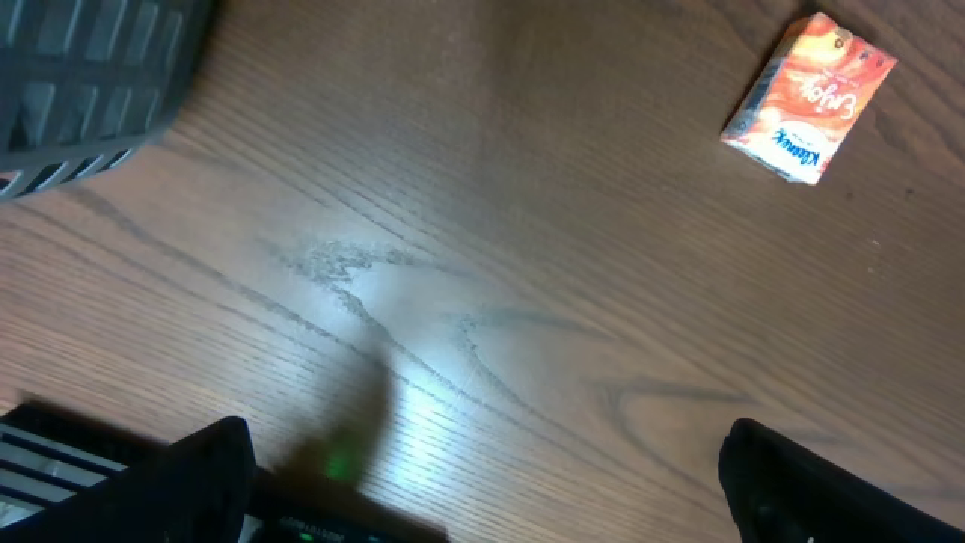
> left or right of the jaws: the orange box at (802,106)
Right.
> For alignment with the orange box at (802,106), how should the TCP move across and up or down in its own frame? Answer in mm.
Right: 168 mm; up: 38 mm.
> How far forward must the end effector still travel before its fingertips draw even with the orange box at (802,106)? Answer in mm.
198 mm.
